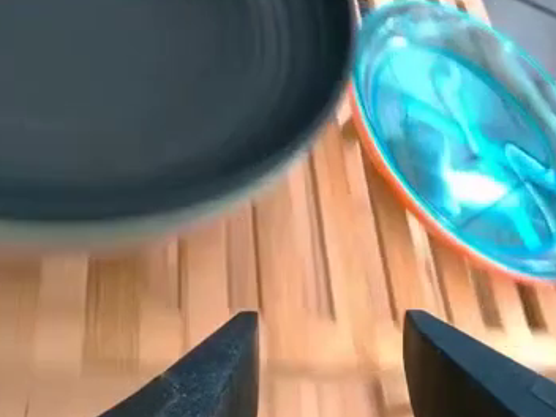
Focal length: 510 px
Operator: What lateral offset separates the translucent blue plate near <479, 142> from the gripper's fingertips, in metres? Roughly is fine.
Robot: 0.08 m right
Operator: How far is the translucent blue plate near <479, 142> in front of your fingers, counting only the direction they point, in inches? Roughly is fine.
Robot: 6 in
